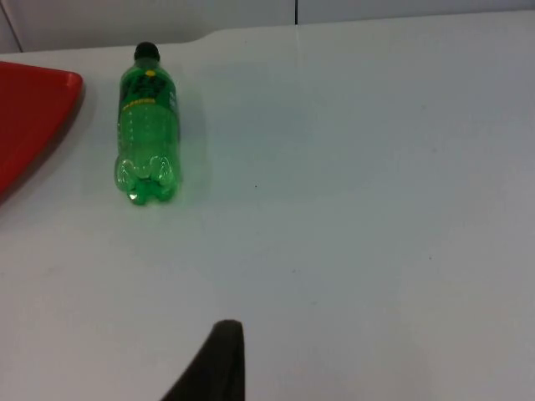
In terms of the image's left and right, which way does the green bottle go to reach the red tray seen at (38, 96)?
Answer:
Left.
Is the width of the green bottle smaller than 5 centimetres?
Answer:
No.
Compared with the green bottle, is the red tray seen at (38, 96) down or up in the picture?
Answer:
Up.
